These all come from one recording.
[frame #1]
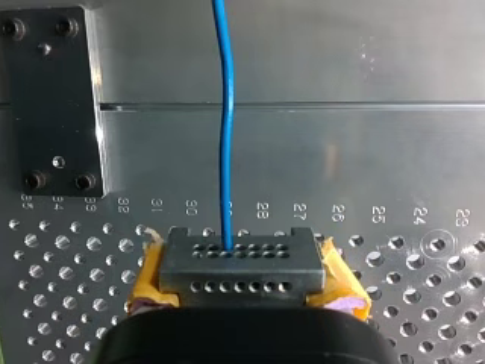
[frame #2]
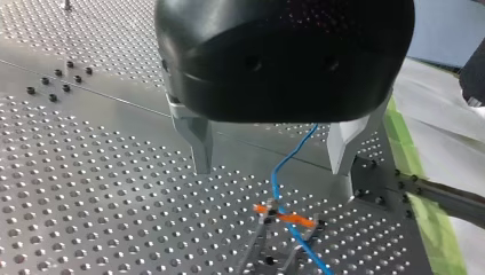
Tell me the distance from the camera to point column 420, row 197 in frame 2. Point column 420, row 197 in frame 2 appears at a camera distance of 51.4 cm.
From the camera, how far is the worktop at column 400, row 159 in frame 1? The worktop at column 400, row 159 in frame 1 appears at a camera distance of 22.9 cm.
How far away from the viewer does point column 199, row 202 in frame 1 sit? The camera is separated from point column 199, row 202 in frame 1 by 25.1 cm.
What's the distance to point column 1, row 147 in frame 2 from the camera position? Looking through the camera, point column 1, row 147 in frame 2 is about 37.2 cm away.
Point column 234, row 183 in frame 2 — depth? The range from the camera to point column 234, row 183 in frame 2 is 42.6 cm.
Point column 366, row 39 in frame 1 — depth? The camera is separated from point column 366, row 39 in frame 1 by 21.8 cm.
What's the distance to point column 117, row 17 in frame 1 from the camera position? The distance from the camera to point column 117, row 17 in frame 1 is 23.3 cm.
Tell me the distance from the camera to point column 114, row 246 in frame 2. Relative to the camera, point column 114, row 246 in frame 2 sits at a depth of 32.4 cm.
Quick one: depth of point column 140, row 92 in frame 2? The camera depth at point column 140, row 92 in frame 2 is 52.3 cm.
